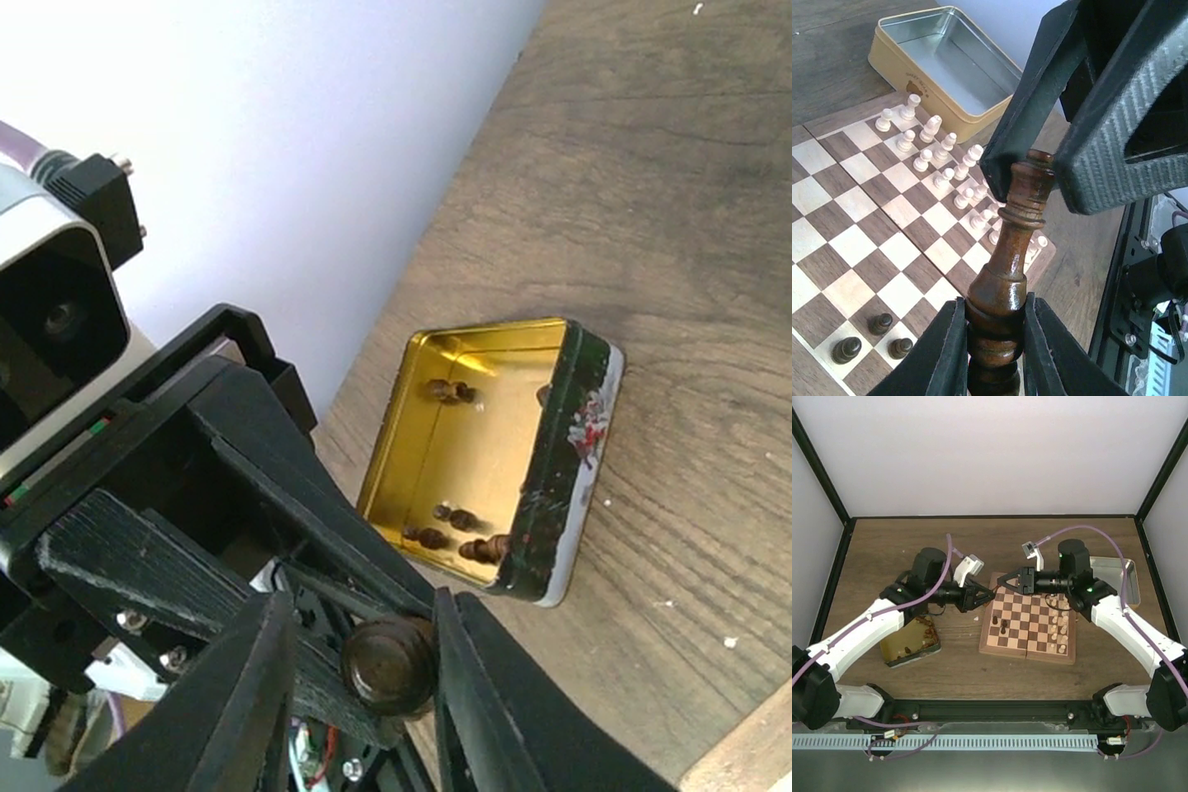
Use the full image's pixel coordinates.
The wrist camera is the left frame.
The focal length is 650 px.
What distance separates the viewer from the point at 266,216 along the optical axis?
68.7cm

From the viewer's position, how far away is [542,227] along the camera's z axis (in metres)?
0.530

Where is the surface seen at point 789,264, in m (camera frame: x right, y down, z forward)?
(0.206, -0.069, 0.349)

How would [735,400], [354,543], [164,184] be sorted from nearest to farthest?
[354,543] < [735,400] < [164,184]

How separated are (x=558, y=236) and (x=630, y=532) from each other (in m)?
0.243

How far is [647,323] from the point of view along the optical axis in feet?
1.346

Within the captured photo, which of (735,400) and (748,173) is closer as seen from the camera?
(735,400)

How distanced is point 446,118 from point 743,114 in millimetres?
379

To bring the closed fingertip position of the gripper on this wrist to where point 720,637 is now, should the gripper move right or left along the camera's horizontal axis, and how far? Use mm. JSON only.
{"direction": "right", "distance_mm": 158}

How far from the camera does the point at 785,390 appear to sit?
328 millimetres

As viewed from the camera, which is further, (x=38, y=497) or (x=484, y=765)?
(x=38, y=497)

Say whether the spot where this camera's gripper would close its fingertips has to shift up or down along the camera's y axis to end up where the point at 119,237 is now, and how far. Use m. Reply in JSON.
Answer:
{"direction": "up", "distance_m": 0.068}

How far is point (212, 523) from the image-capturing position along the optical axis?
0.173m

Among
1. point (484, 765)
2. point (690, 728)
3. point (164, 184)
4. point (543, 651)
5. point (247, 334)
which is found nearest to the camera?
point (484, 765)

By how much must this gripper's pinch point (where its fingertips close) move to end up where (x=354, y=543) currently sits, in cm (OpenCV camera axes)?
(-0.4, -0.4, 3.9)

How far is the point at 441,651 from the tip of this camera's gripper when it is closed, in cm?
1.4

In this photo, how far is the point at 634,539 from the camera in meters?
0.366

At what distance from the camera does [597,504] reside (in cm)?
39.4

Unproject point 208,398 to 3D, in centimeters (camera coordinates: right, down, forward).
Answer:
(-4.5, 0.1, 15.2)

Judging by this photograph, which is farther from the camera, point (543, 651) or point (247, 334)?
point (543, 651)

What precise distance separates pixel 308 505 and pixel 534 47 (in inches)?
25.17

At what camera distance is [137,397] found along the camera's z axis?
16.4 centimetres

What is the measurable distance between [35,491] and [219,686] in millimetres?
101

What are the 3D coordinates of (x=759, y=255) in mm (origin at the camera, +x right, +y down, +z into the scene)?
(199, -78, 365)

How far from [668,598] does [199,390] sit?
0.930ft

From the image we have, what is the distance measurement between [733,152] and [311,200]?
42.5 centimetres

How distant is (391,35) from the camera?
668mm
